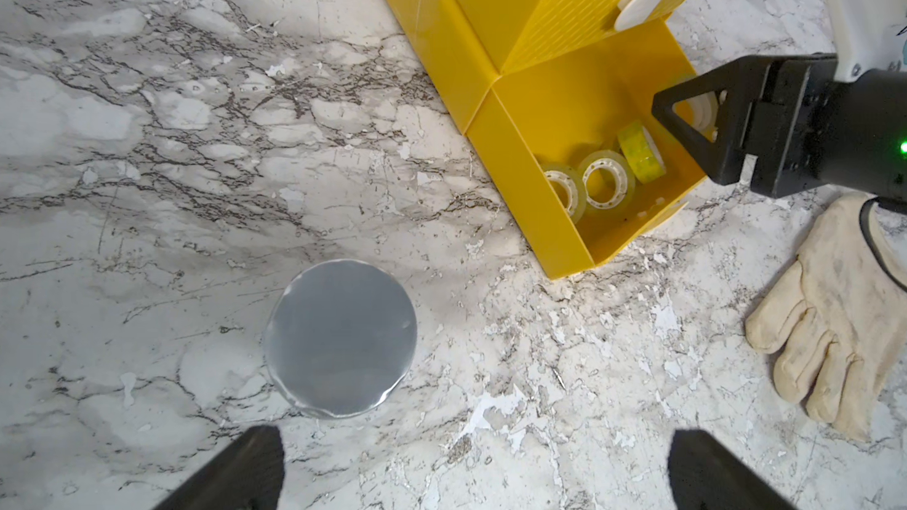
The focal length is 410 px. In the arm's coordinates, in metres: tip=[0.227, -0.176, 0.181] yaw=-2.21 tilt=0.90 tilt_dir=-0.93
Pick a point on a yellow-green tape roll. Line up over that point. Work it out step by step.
Yellow-green tape roll: at (635, 140)
Spot straight below the gripper: (374, 413)
Offset right in the image ≈ 0.169 m
Offset up in the image ≈ 0.174 m
Image right, in the arm's axes = (cos(yaw), sin(yaw)) = (cos(-2.21), sin(-2.21)) = (-0.597, -0.803)
Image up, in the arm's axes = (-sin(yaw), cos(yaw)) = (0.803, -0.597)
Move = offset right × image right + offset up × image up = 0.169 × (-0.597, -0.803) + 0.174 × (0.803, -0.597) = (0.039, -0.240) m
Goal = tip + move = (0.227, -0.176) + (0.039, -0.240) = (0.266, -0.416) m
Distance to move = √(0.039² + (-0.240)²) = 0.243 m
Lined up to begin with (within 0.02 m)? 0.243 ≥ 0.02, so no
